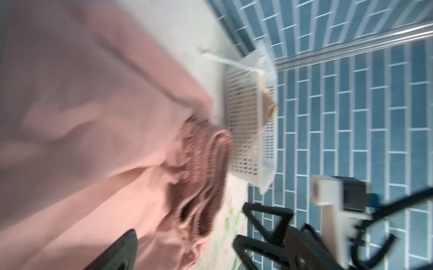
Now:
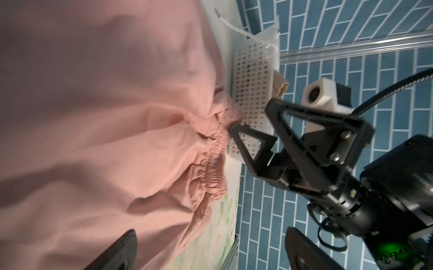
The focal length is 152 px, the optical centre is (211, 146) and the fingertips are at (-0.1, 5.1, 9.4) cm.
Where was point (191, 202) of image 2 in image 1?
[179, 237]
